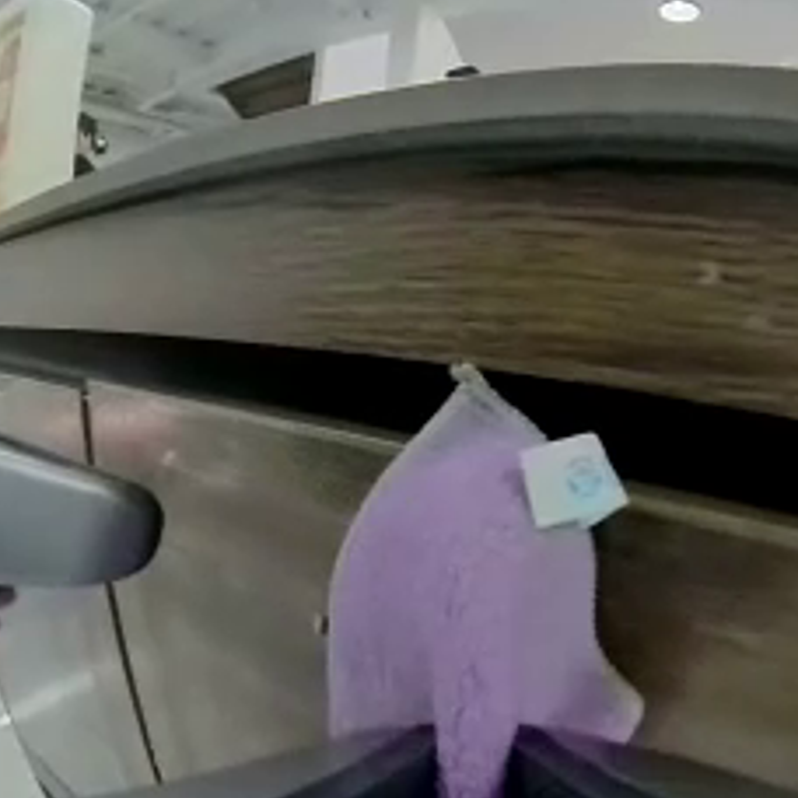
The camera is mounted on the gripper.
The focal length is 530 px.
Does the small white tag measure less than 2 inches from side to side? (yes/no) yes
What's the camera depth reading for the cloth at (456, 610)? approximately 4.1 inches
